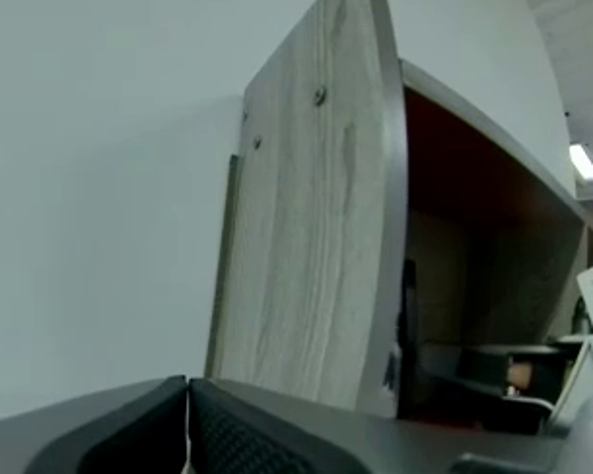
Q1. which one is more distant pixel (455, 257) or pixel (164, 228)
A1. Looks like pixel (455, 257).

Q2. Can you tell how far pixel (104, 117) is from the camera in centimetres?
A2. Pixel (104, 117) sits about 15.3 cm away.

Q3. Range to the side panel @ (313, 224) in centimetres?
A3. 11.9 cm or so.

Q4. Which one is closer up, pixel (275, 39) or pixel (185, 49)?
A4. Pixel (185, 49) is nearer.

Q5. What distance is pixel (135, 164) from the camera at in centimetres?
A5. Pixel (135, 164) sits about 16.6 cm away.

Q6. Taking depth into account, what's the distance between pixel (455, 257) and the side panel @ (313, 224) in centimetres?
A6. About 28.7 cm apart.

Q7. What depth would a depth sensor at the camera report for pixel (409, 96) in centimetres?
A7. 10.8 cm.

